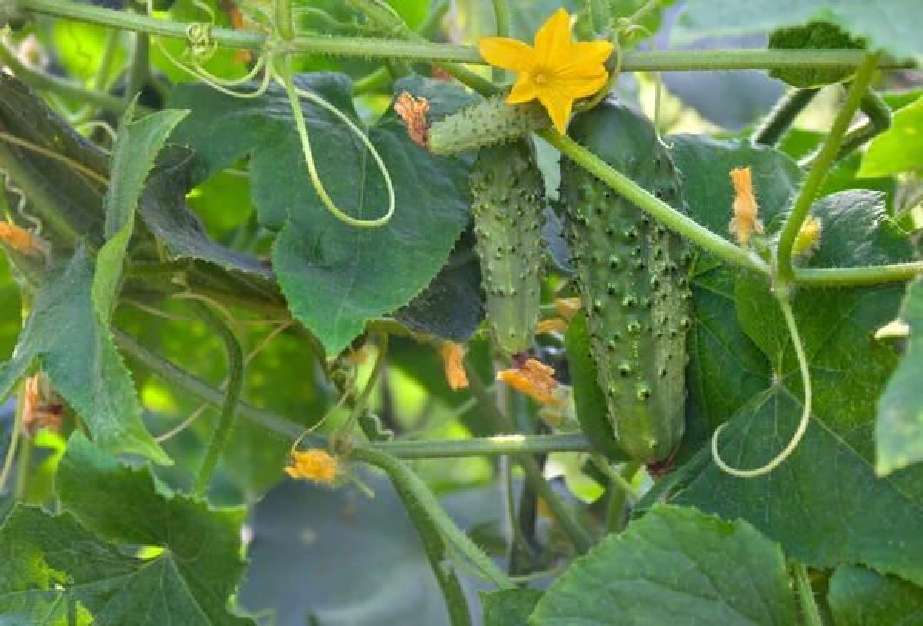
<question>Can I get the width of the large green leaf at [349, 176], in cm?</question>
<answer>Maybe 10.3cm.</answer>
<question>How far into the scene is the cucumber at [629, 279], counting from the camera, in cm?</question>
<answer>Roughly 54.4cm from the viewpoint.</answer>
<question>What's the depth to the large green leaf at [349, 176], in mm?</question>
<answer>It's roughly 581mm from the lens.</answer>
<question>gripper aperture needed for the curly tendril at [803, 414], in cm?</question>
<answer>2.5cm wide.</answer>
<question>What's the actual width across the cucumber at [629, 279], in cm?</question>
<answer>I'd estimate 3.4cm.</answer>
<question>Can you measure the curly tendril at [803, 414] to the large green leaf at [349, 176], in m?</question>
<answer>Best guess: 0.172m.</answer>
